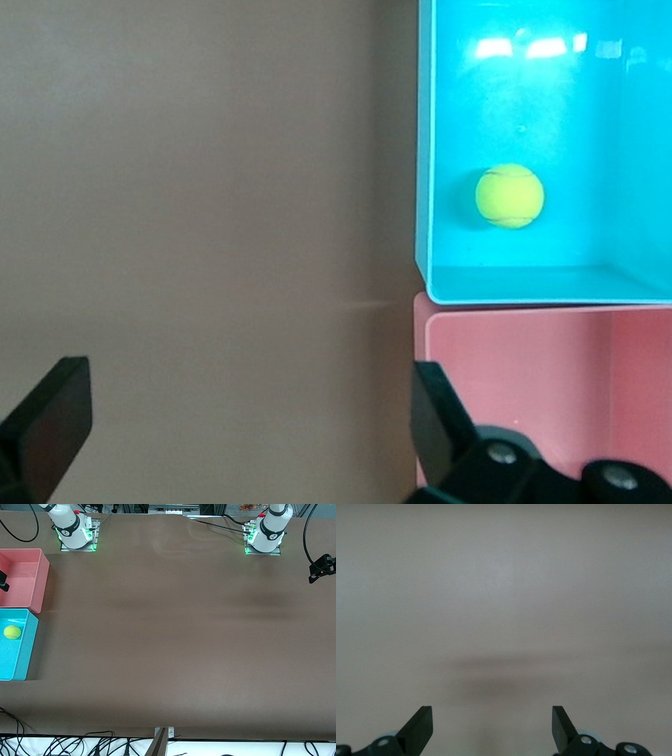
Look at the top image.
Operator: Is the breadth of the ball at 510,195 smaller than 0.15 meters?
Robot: yes
